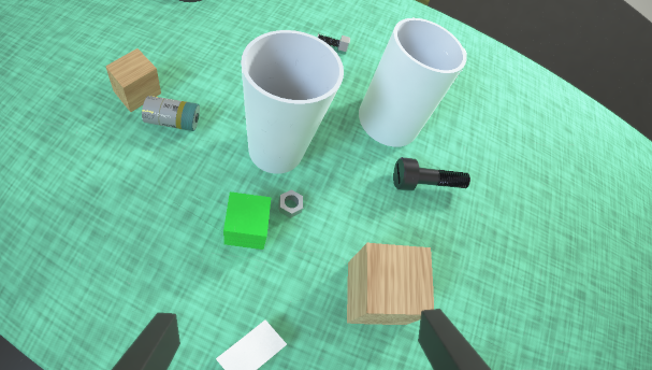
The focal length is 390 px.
* **depth of the battery at (x=171, y=113) (centimeters):** 32.8
* **camera range to the mug at (x=409, y=81) (centimeters):** 31.4
* **camera-to-bolt at (x=414, y=175) distance (centimeters):** 34.8
* **camera range to the nut at (x=290, y=197) (centimeters):** 33.7
* **depth reading for the cube at (x=246, y=221) (centimeters):** 28.9
